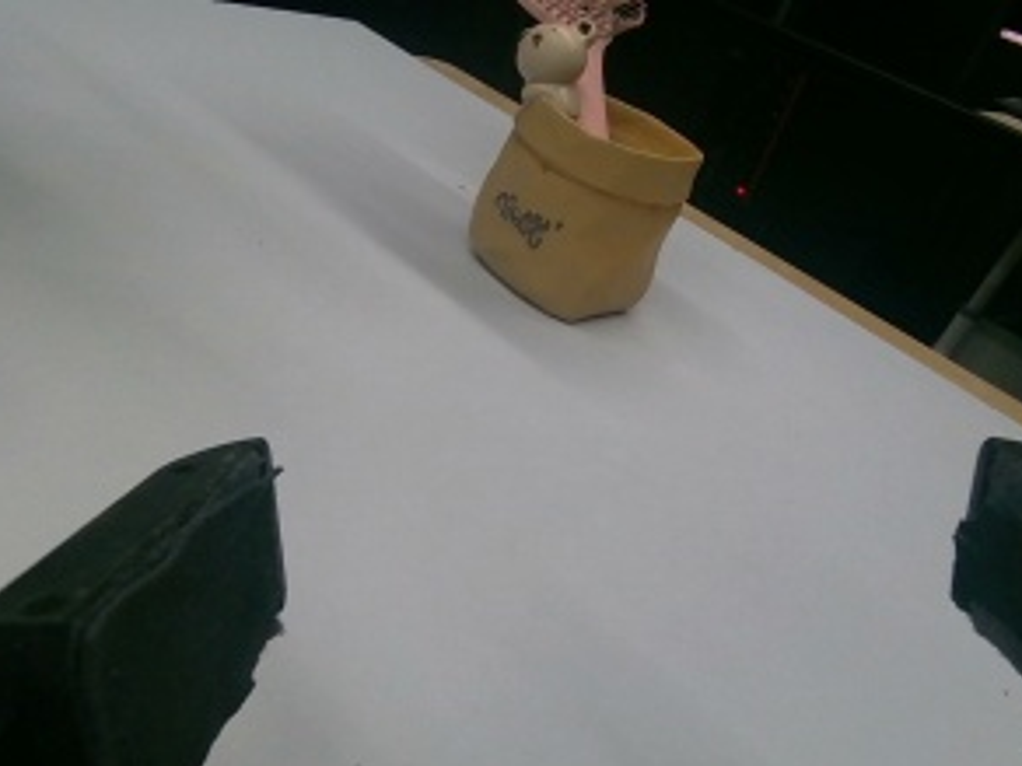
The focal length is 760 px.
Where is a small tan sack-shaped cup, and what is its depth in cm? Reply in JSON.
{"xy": [579, 201], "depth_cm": 29.4}
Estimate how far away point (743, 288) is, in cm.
42.8
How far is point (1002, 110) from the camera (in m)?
1.309
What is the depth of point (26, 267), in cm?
23.7
